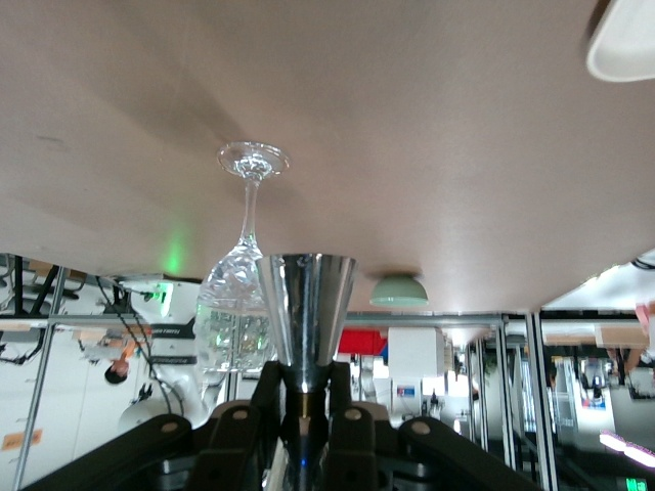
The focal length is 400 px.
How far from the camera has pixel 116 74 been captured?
26.8cm

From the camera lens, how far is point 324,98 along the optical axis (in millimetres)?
290

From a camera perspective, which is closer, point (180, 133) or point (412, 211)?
point (180, 133)

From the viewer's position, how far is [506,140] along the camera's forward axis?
338 millimetres

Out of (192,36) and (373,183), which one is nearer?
(192,36)

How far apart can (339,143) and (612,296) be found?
1.171 metres

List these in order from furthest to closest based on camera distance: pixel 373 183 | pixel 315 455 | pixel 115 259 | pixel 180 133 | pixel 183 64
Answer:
pixel 115 259
pixel 373 183
pixel 180 133
pixel 183 64
pixel 315 455

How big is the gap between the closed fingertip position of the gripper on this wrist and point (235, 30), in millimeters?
206

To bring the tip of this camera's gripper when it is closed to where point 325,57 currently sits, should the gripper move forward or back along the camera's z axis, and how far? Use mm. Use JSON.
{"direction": "forward", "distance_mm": 86}

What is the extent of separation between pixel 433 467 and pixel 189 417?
1014 millimetres

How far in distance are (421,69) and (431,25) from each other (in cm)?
3.6

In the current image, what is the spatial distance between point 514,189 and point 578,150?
89 millimetres

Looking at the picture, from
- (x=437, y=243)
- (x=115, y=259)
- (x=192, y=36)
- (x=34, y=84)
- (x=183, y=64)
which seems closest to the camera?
(x=192, y=36)

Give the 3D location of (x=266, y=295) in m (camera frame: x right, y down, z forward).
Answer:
(-0.024, 0.017, 0.146)

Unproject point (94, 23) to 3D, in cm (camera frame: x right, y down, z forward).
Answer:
(-13.6, -13.1, 22.7)

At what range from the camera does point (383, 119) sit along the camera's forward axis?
0.312m

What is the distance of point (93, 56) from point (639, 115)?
0.390 m

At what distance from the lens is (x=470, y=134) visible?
33.0cm

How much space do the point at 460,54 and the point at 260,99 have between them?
0.463 ft

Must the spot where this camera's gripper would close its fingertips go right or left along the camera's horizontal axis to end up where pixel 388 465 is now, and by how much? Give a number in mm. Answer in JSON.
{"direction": "right", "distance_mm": 26}

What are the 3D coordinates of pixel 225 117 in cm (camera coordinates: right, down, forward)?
(-8.4, -10.6, 31.6)

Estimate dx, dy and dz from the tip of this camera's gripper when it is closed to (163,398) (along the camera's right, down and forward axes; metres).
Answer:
(-0.397, 0.300, 0.795)

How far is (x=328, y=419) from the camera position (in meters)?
0.141

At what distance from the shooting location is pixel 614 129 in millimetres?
317

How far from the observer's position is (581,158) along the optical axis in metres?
0.364

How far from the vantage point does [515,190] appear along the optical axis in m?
0.438

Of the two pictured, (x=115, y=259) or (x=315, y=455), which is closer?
(x=315, y=455)
